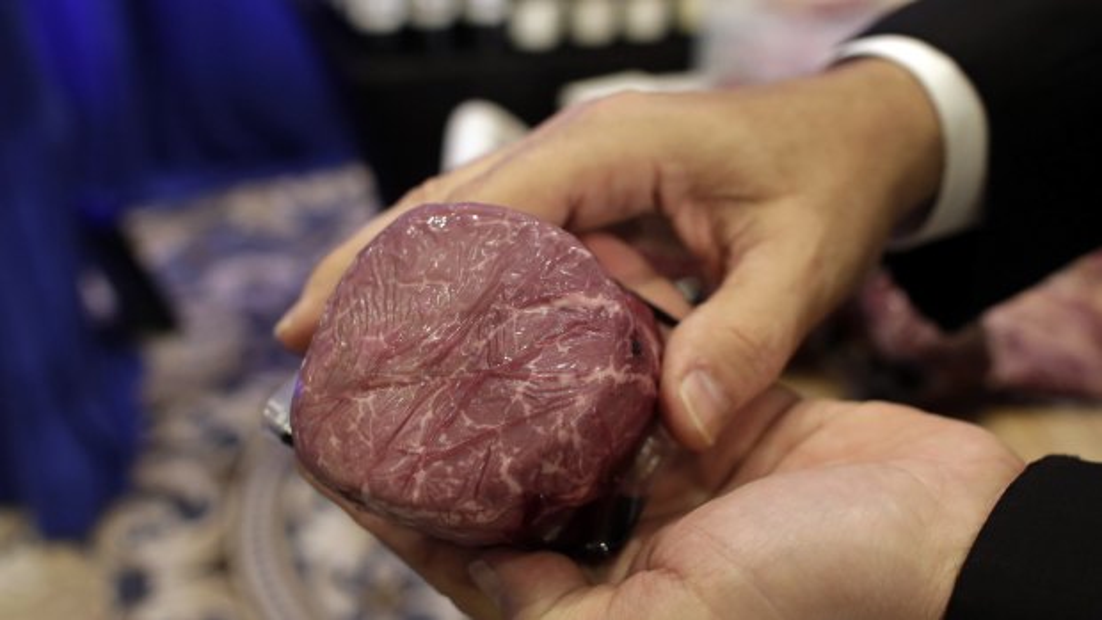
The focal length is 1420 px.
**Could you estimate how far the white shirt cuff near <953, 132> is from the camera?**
about 0.440 metres

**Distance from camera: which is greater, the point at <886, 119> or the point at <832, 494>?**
the point at <886, 119>

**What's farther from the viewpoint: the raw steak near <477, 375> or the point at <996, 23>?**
the point at <996, 23>

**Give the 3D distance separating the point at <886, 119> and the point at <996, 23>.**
about 0.054 metres

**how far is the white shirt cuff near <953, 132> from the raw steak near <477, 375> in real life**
about 0.189 metres

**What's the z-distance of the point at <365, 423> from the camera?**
about 0.335 metres

